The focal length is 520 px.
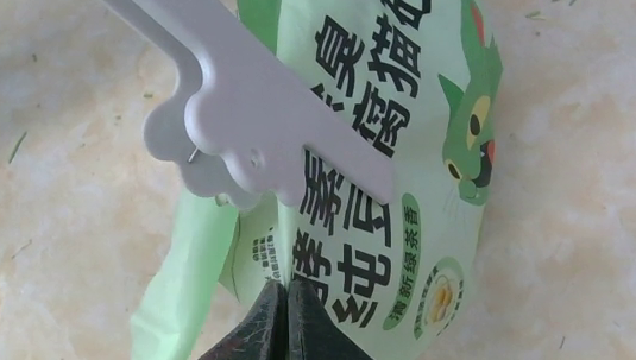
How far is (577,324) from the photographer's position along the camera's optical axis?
300 millimetres

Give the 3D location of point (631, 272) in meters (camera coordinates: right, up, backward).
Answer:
(0.185, -0.055, -0.302)

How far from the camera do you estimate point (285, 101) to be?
0.476 ft

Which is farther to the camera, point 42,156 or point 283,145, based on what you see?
point 42,156

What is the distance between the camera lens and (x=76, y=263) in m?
0.36

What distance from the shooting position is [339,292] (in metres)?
0.16

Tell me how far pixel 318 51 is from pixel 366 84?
2.6 centimetres

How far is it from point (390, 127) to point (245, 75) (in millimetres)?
78

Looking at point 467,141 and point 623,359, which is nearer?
point 467,141

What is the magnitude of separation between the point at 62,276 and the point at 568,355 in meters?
0.34

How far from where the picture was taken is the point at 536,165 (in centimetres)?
32.5

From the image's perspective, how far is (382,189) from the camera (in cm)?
18.3

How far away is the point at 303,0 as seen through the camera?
0.17m

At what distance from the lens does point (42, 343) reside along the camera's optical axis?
34.6 cm

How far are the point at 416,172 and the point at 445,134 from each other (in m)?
0.03

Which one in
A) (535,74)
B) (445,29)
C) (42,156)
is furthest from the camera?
(42,156)

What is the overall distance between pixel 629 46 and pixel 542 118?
0.07 m

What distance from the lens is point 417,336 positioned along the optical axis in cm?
20.9

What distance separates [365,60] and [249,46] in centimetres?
6.5

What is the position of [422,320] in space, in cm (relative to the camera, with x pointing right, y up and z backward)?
(4.3, -5.8, -21.0)

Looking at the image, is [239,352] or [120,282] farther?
[120,282]

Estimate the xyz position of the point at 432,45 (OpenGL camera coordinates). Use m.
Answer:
(0.048, 0.056, -0.223)

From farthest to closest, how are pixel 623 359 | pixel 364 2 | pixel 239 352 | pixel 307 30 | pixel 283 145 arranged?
pixel 623 359 > pixel 364 2 > pixel 307 30 > pixel 283 145 > pixel 239 352
